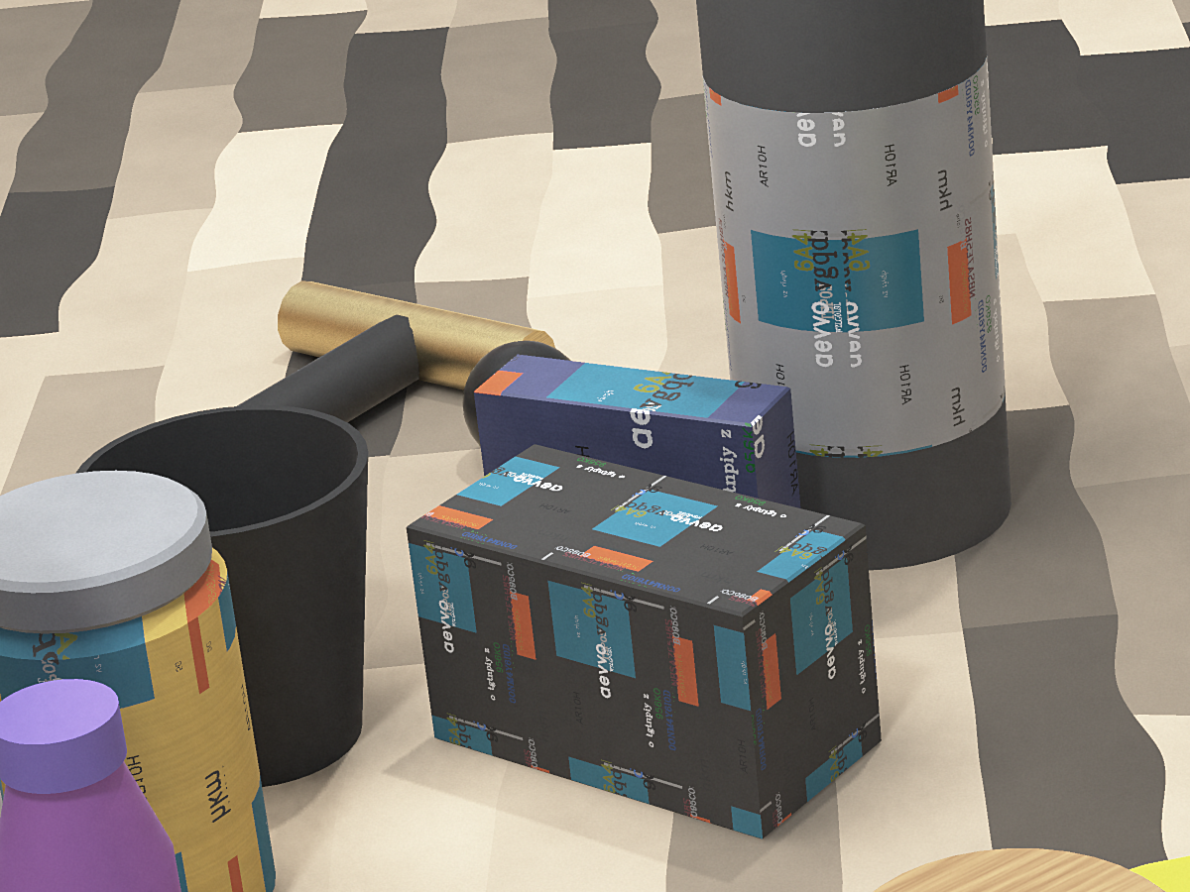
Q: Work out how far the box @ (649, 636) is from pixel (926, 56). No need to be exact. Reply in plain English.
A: Somewhere around 8 inches.
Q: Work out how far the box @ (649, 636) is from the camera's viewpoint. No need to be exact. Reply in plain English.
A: The box @ (649, 636) sits about 40 inches away.
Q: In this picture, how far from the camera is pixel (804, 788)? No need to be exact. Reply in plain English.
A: 40 inches, roughly.
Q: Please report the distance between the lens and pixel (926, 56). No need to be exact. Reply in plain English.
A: Pixel (926, 56) sits about 43 inches away.
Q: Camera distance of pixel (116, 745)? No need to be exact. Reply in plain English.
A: It's about 33 inches away.
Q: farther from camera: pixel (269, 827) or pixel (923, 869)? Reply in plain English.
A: Pixel (269, 827) is deeper.
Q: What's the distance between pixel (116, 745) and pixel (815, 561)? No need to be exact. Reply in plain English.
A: 10 inches
